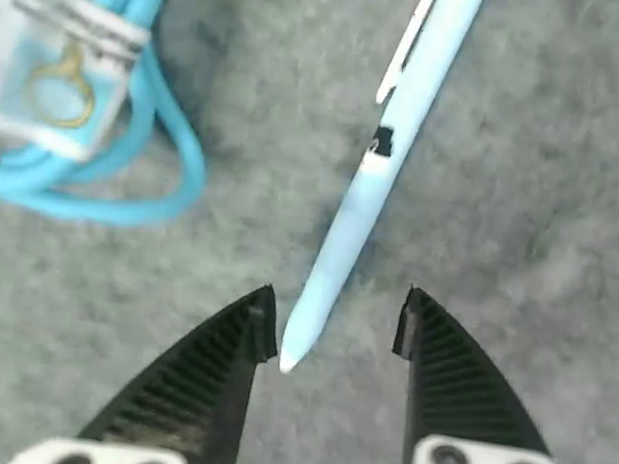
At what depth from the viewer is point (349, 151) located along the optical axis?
0.140 m

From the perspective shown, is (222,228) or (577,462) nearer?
(222,228)

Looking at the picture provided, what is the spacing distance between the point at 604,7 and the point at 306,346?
0.434 ft

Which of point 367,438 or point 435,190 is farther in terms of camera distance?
point 367,438

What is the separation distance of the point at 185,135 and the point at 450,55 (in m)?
0.078

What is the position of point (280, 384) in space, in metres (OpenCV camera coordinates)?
(-0.010, 0.053, 0.162)

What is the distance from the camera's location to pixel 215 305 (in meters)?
0.153

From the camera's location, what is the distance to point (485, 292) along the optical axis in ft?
0.500

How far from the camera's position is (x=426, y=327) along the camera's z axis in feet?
0.379

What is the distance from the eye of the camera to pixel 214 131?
0.453 ft

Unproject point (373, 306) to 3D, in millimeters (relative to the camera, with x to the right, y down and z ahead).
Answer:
(21, 25, 154)

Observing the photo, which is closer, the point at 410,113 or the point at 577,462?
the point at 410,113

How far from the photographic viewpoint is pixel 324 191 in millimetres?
143

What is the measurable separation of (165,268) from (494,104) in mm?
112

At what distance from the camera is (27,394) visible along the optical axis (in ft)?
0.531

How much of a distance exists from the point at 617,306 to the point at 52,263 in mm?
183

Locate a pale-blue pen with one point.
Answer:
[388,157]

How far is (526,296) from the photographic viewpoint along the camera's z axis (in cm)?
15.3
